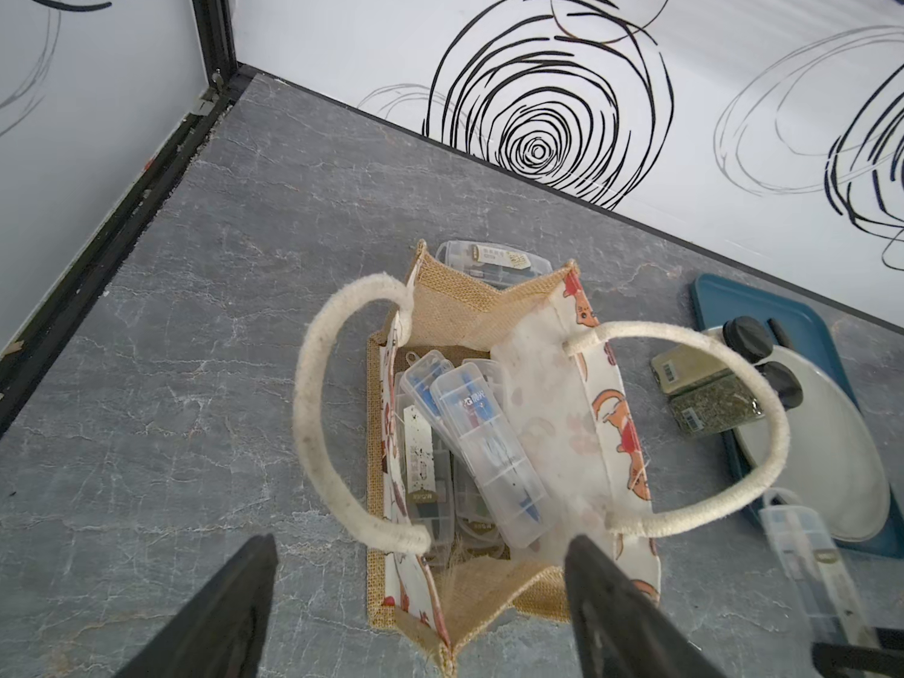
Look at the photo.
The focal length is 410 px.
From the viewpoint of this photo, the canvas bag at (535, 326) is 32.9 cm away.
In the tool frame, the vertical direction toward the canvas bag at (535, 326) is down.
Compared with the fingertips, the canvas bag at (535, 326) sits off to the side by 9.3 cm right.
